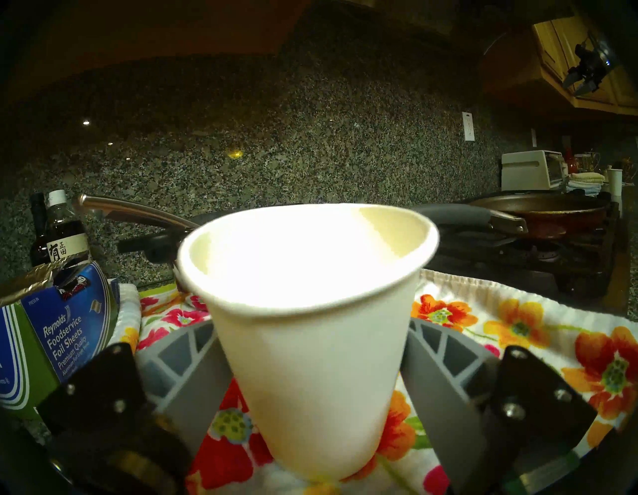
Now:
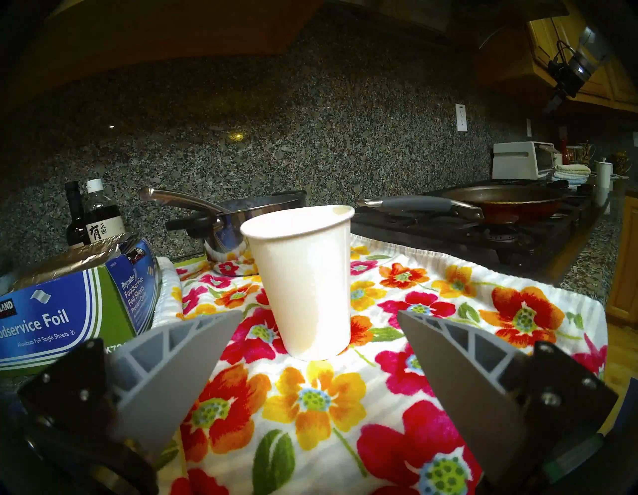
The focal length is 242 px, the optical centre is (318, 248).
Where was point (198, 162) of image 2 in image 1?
[178, 171]
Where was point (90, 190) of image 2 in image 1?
[51, 203]
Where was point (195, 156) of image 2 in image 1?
[175, 164]
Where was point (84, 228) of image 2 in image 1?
[46, 247]
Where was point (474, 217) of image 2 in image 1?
[515, 230]
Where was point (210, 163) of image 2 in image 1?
[192, 172]
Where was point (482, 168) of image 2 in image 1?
[490, 180]
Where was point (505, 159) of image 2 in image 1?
[514, 169]
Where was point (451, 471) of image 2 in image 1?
out of view
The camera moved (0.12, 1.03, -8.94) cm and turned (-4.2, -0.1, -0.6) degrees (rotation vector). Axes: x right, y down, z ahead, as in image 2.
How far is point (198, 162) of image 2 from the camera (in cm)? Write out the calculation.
Match in image 1: (178, 171)
Lens distortion: too large to triangulate
Depth ≈ 53.3 cm
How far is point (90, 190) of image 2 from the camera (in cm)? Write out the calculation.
Match in image 1: (51, 203)
Lens distortion: too large to triangulate
Depth ≈ 37.0 cm
